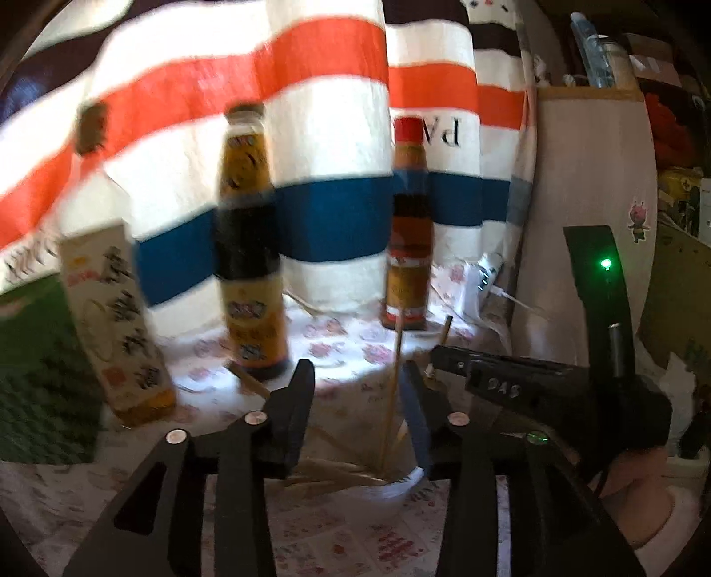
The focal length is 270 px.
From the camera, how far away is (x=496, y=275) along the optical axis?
357mm

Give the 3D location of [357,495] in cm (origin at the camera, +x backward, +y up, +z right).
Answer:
(-17.8, -16.0, 0.3)

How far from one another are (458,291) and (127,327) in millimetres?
387

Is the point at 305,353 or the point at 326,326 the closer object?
the point at 305,353

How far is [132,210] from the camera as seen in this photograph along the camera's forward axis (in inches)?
6.11

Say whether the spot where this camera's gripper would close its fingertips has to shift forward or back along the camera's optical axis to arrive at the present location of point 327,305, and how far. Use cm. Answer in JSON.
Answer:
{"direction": "forward", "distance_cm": 8.8}

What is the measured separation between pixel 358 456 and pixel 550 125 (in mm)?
470

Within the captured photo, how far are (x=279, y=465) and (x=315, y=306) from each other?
16.3 cm

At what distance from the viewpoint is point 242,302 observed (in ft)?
0.678

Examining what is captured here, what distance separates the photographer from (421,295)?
315mm

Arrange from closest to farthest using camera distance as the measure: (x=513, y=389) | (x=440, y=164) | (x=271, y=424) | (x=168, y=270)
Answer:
(x=271, y=424) → (x=513, y=389) → (x=168, y=270) → (x=440, y=164)

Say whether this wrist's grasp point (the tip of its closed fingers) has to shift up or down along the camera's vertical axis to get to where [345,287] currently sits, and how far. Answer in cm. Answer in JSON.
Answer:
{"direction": "up", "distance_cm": 4.2}

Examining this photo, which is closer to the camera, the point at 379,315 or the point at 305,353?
the point at 305,353

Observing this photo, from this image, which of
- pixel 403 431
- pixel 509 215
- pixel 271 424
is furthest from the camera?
pixel 509 215

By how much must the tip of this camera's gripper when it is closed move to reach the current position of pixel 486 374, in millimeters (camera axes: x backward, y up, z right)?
(11, -4, 65)

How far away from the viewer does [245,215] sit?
189 millimetres

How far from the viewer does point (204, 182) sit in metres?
0.185

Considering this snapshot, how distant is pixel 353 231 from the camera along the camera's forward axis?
0.655 feet

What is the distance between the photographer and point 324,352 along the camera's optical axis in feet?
0.938

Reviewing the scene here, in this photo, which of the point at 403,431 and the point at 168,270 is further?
the point at 403,431

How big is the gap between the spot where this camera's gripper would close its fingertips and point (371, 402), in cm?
15.2

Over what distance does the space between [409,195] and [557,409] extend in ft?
0.831

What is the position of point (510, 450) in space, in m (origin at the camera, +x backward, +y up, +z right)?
(-0.063, -0.047, 0.047)

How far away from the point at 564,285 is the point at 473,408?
26.3cm

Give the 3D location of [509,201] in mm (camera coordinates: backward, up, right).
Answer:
(-311, 129, 211)

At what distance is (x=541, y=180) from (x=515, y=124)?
84 mm

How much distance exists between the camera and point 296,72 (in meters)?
0.149
